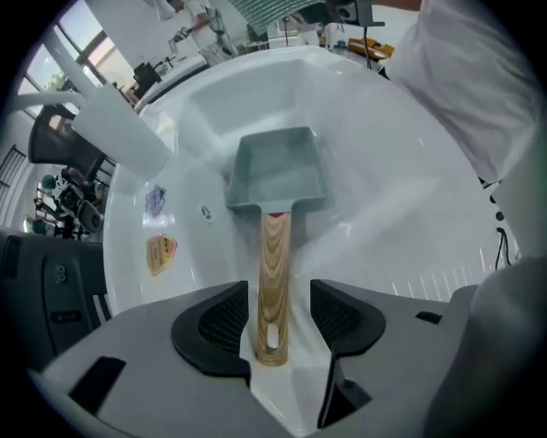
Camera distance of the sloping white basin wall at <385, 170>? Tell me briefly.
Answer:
18.3 centimeters, roughly.
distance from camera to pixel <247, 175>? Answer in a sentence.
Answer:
It's roughly 19.5 centimeters from the lens.
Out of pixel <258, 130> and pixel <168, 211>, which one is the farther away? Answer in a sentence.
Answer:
Pixel <258, 130> is further.
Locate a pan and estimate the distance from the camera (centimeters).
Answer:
<278, 170>, 19.3 centimeters
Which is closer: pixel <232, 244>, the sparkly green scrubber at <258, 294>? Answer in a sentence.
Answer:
I don't see any sparkly green scrubber in this image.
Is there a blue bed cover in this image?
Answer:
No.
